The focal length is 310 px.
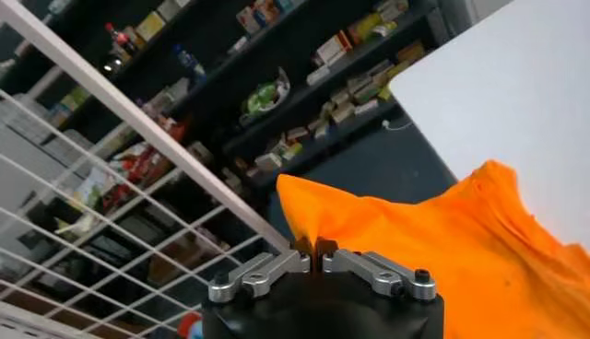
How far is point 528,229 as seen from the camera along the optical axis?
0.936 ft

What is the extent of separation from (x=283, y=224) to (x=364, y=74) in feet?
3.33

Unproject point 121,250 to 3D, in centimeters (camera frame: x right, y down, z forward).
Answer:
(-119.4, 51.8, 207.1)

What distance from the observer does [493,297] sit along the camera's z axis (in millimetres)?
263

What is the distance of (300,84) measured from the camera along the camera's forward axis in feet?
5.75

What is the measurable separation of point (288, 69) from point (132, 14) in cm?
86.3

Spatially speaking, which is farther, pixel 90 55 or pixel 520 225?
pixel 90 55

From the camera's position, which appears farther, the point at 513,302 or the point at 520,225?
the point at 520,225

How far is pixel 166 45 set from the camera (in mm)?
1674

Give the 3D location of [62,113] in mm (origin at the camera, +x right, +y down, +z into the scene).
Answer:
(-1420, -369, 1835)

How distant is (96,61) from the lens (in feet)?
5.55

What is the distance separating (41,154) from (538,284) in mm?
2487

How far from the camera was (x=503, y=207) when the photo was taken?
0.30 metres

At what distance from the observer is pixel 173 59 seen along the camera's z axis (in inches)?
67.98

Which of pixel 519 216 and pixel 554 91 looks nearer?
pixel 519 216

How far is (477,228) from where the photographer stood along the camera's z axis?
30.6 centimetres

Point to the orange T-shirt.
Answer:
(442,249)

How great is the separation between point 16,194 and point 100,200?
798 millimetres
